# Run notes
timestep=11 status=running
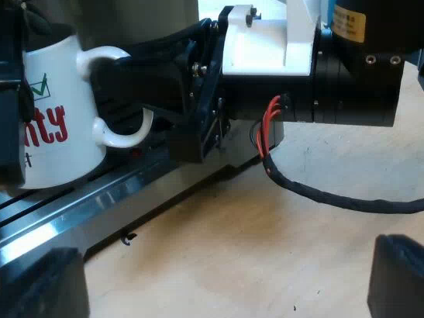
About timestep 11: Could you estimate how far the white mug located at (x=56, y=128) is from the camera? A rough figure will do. 32 cm
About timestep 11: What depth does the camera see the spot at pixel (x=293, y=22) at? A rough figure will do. 26 cm
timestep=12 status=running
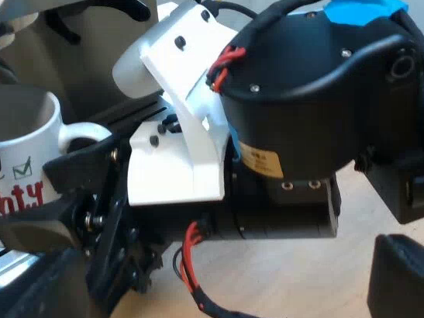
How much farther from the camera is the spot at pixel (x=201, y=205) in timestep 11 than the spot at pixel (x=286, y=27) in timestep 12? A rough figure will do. 24 cm
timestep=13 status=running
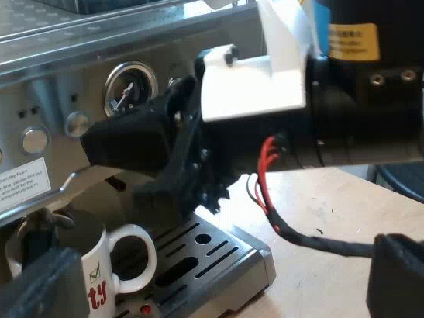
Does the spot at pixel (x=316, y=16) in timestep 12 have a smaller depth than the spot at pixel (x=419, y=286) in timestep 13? no
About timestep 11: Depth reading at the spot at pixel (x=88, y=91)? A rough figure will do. 33 cm
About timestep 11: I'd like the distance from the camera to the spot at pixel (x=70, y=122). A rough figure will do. 33 cm
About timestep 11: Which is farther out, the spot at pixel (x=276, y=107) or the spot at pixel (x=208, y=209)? the spot at pixel (x=208, y=209)
